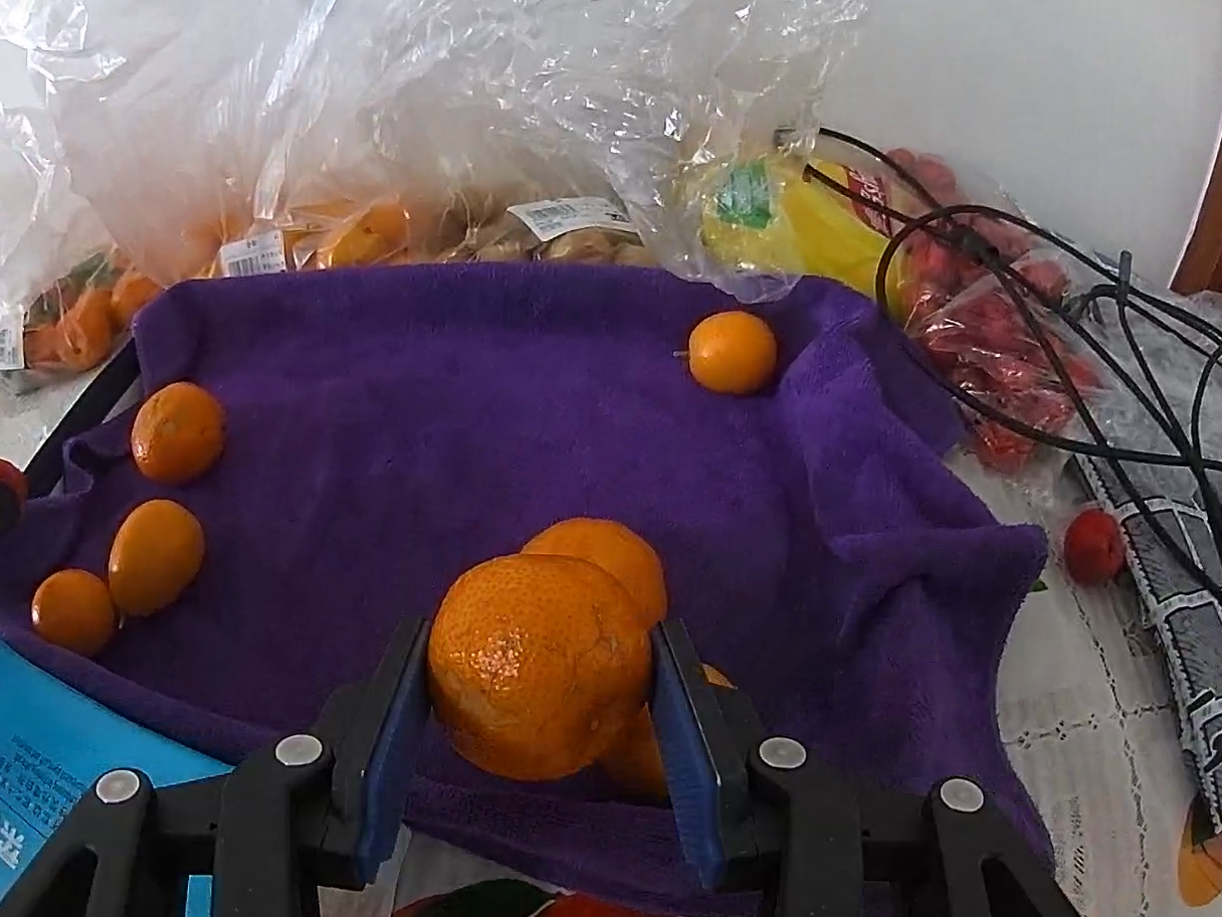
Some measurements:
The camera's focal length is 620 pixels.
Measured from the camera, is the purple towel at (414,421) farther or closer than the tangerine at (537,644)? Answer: farther
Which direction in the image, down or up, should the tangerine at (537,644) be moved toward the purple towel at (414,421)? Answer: up
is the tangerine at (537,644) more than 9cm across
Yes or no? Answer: No
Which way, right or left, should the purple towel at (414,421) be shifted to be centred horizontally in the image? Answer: right
